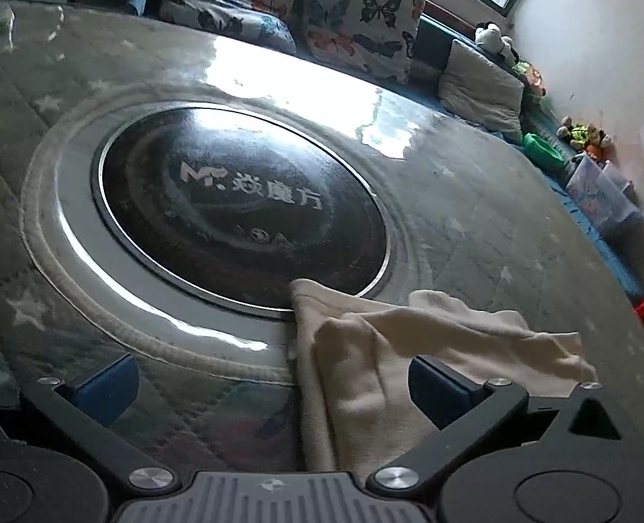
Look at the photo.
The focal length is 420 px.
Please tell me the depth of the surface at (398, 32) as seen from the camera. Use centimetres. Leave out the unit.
185.8
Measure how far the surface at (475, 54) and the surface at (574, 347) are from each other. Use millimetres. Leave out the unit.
2226
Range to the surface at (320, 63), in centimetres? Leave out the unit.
170.8
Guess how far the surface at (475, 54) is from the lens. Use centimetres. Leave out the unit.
205.7
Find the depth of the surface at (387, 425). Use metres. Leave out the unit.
0.195
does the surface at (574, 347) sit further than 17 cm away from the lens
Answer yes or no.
yes
